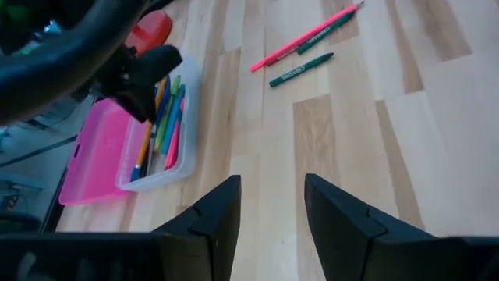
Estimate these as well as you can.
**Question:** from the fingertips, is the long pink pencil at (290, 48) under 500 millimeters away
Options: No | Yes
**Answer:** Yes

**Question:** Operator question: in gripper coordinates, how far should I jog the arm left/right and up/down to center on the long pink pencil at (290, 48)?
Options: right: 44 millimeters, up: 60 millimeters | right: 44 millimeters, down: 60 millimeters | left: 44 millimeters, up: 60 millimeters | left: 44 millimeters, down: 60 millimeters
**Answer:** right: 44 millimeters, up: 60 millimeters

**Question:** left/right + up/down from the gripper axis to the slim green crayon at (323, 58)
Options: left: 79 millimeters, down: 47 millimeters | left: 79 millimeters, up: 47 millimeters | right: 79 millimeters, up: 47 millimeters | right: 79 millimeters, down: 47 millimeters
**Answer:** right: 79 millimeters, up: 47 millimeters

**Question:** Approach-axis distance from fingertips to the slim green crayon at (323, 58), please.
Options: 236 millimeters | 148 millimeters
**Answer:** 236 millimeters

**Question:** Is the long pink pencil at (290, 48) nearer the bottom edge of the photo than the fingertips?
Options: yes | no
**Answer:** no

